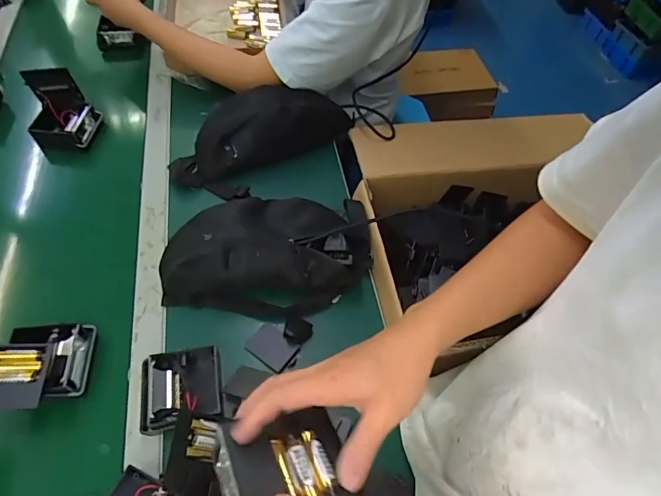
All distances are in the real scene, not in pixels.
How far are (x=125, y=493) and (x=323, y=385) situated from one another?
32.9 centimetres

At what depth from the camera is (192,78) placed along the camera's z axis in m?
0.878

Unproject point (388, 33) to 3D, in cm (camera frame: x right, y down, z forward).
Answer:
(9.8, -36.3, 74.3)

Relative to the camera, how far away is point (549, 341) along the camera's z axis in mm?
321

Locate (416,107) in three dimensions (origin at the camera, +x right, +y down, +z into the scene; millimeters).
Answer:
(267, -434, 1356)

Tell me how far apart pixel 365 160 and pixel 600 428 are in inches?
23.93

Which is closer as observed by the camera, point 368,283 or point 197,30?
point 368,283

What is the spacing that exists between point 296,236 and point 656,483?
456 millimetres

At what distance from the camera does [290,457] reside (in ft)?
1.077

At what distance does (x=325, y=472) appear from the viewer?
32.5 centimetres

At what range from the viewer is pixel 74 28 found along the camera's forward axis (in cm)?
141.2

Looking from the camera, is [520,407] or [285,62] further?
[285,62]

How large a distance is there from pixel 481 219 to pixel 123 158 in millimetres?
722

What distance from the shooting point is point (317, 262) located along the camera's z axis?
595 mm

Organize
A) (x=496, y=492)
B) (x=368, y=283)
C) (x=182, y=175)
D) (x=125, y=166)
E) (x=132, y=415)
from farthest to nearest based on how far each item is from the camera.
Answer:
(x=125, y=166), (x=182, y=175), (x=368, y=283), (x=132, y=415), (x=496, y=492)

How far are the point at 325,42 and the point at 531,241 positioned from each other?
0.513 metres

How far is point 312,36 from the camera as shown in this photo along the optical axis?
0.728 meters

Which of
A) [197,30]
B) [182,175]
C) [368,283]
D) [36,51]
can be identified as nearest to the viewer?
[368,283]

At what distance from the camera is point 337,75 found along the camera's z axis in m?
0.808

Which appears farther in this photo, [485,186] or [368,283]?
[485,186]

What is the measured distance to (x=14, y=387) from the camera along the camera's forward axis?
0.507 m

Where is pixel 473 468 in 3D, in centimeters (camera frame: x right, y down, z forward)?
(11.0, 16.9, 33.7)

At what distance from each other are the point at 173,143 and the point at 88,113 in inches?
6.59
